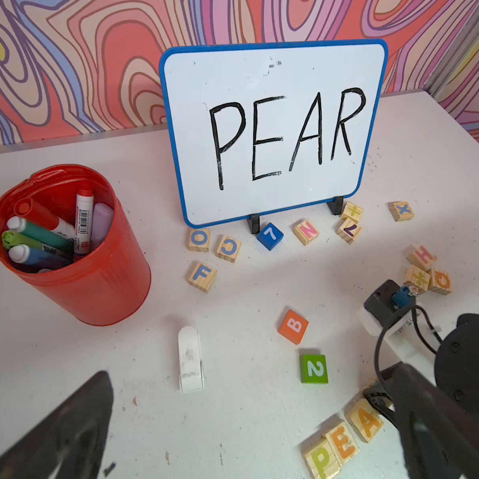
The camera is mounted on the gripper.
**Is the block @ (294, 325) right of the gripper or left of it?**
right

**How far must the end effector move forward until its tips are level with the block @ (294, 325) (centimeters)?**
20.1

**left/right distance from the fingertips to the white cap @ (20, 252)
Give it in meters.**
left: 0.188

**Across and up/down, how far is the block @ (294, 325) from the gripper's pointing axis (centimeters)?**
right: 7.0 / down: 16.8

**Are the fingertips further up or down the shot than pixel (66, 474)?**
Up.

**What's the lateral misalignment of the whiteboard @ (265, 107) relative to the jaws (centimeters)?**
right: 3.2

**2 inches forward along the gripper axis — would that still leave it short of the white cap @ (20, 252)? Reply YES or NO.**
YES.

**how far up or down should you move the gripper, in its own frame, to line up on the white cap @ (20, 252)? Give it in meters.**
down: 0.027

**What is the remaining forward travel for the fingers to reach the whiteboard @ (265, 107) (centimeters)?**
31.5

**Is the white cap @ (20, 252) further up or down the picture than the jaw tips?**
Up.

